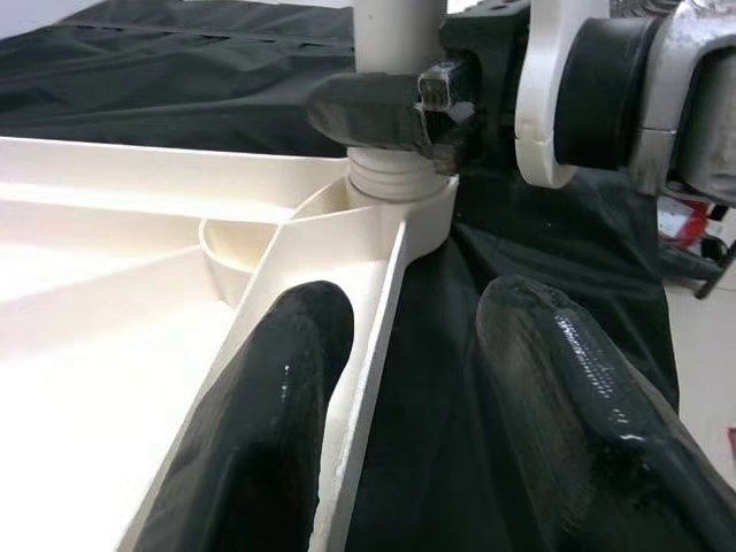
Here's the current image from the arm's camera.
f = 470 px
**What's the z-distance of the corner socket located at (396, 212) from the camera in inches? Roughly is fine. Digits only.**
7

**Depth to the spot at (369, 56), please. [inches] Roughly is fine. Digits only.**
6

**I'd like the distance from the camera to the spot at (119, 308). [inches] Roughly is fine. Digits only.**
7

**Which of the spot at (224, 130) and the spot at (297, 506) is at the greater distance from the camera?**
spot at (224, 130)

